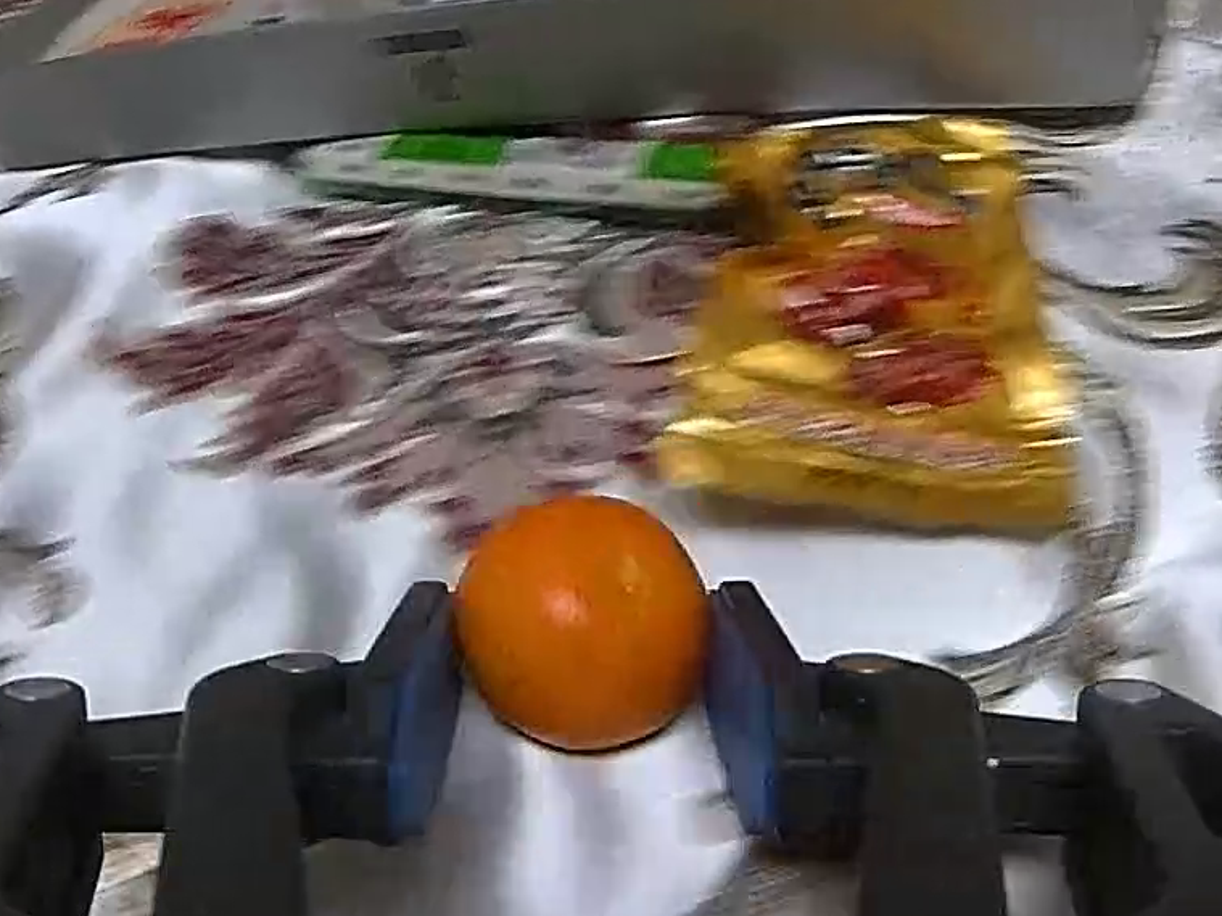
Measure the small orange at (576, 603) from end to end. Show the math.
Real size: about 2.9 cm
Opposite edges: (543, 503), (623, 744)
Size in pixels = sqrt((623 - 543)^2 + (744 - 503)^2) = 254 px
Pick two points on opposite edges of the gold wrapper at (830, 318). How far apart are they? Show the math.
Real size: about 5.9 cm
Opposite edges: (697, 314), (1042, 326)
Size in pixels = sqrt((1042 - 697)^2 + (326 - 314)^2) = 345 px
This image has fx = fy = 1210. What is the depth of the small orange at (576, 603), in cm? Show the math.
Depth = focal length * real size / size in pixels = 1210 * 2.9 / 254 = 13.8 cm
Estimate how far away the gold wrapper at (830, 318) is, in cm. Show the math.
Depth = focal length * real size / size in pixels = 1210 * 5.9 / 345 = 20.7 cm
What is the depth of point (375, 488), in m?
0.204
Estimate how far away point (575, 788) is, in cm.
13.4
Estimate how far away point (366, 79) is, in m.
0.296
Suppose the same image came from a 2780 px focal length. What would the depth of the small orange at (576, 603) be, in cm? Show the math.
Depth = focal length * real size / size in pixels = 2780 * 2.9 / 254 = 31.7 cm
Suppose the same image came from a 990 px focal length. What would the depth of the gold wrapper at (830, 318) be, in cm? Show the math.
Depth = focal length * real size / size in pixels = 990 * 5.9 / 345 = 16.9 cm
